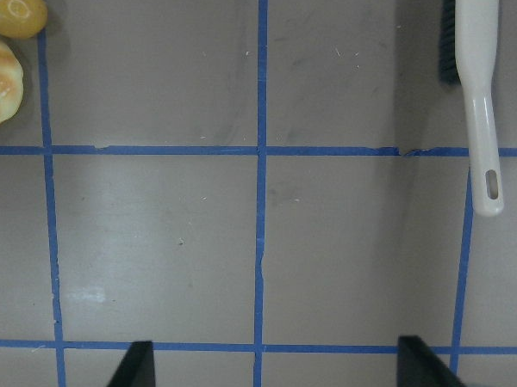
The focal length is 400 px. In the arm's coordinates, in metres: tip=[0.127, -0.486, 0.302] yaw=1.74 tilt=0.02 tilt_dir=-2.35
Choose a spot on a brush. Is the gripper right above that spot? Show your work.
Brush: at (478, 90)
Where the gripper would land: (259, 231)
Error right in the picture ≈ 0.212 m
Error up in the picture ≈ 0.142 m
Picture right, in the arm's axes = (cos(yaw), sin(yaw)) = (cos(1.74), sin(1.74)) = (-0.168, 0.986)
Picture up, in the arm's axes = (-sin(yaw), cos(yaw)) = (-0.986, -0.168)
Move = error right × picture right + error up × picture up = 0.212 × (-0.168, 0.986) + 0.142 × (-0.986, -0.168) = (-0.176, 0.185) m
New position = tip + move = (0.127, -0.486) + (-0.176, 0.185) = (-0.049, -0.301) m
Length of the move = √((-0.176)² + 0.185²) = 0.255 m
Lined up (within 0.02 m)? 0.255 ≥ 0.02, so no
